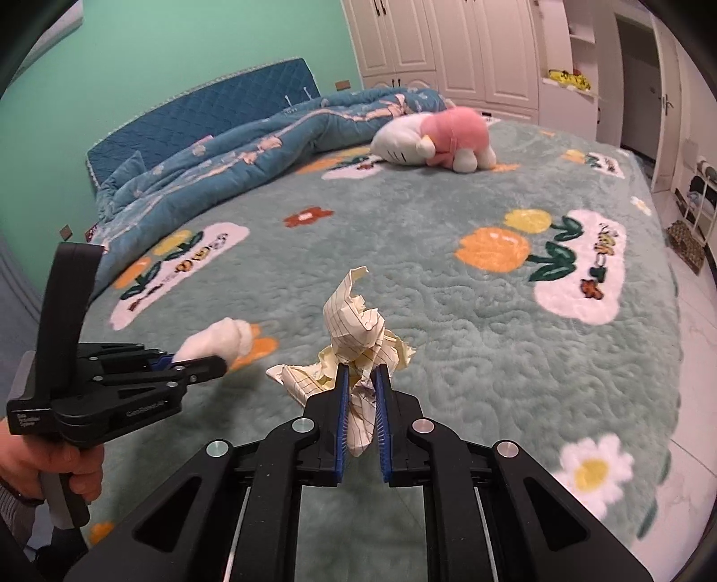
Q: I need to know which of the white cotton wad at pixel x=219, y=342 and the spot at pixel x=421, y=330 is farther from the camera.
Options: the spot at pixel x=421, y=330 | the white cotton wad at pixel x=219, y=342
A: the spot at pixel x=421, y=330
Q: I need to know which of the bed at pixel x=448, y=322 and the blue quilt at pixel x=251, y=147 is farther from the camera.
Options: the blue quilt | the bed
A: the blue quilt
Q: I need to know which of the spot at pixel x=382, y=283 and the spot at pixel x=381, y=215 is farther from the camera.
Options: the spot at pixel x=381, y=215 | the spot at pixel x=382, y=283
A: the spot at pixel x=381, y=215
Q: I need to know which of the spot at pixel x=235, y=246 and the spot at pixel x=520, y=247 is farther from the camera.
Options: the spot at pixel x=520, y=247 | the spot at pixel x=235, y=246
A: the spot at pixel x=235, y=246
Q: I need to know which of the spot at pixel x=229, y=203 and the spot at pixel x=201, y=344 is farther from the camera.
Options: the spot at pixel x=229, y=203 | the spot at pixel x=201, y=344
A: the spot at pixel x=229, y=203
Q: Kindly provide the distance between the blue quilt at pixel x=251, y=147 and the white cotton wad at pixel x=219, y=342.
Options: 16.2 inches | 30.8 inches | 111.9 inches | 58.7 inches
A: 30.8 inches
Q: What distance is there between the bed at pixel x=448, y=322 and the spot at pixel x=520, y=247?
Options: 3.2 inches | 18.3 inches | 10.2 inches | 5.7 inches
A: 5.7 inches
